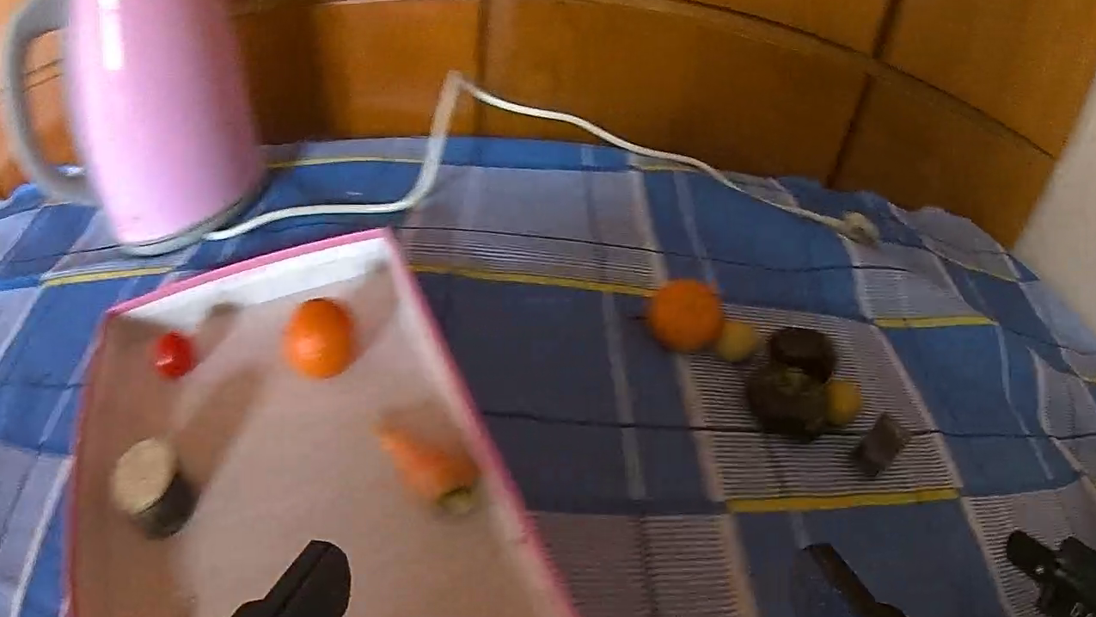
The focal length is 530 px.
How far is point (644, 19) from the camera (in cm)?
39.3
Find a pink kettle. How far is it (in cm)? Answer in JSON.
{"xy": [164, 132], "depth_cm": 25.3}
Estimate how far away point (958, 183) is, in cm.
50.6
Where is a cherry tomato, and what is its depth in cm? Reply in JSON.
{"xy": [174, 354], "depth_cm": 22.2}
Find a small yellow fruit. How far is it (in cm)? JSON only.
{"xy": [841, 392], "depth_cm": 27.2}
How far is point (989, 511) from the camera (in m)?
0.249
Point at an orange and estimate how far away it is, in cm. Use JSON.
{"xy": [684, 307], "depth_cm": 28.5}
